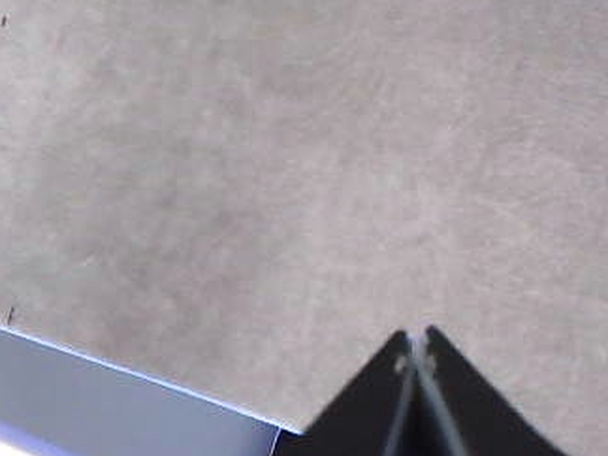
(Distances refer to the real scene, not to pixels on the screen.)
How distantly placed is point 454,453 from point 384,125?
11.22 inches

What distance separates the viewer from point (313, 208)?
0.380 metres

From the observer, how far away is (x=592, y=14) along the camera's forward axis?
33.1 centimetres

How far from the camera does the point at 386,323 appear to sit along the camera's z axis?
35.7 cm

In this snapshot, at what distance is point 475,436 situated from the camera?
94 millimetres

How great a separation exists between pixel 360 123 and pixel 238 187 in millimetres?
66

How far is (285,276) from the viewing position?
38.2cm

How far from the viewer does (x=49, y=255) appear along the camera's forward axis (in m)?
0.444

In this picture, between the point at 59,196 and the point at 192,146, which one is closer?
the point at 192,146

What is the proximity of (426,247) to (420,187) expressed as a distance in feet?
0.085

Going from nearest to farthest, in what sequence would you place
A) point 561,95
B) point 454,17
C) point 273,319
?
point 561,95 < point 454,17 < point 273,319

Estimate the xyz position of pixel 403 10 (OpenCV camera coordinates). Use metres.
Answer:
(0.044, -0.097, 0.371)

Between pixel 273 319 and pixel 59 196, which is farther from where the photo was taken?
pixel 59 196

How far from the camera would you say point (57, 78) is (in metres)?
0.458

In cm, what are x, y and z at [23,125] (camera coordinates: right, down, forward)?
(-14.4, -5.4, 46.4)

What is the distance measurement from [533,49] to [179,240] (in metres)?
0.185

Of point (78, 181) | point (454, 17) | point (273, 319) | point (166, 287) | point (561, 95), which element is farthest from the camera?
point (78, 181)

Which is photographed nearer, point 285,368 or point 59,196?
point 285,368

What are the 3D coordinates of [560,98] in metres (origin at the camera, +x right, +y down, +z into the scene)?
(0.104, -0.052, 0.333)

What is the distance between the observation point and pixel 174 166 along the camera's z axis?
1.368 ft

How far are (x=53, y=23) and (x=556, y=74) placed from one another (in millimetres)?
270

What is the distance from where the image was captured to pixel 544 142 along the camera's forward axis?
13.16 inches

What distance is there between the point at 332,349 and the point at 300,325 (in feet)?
0.061
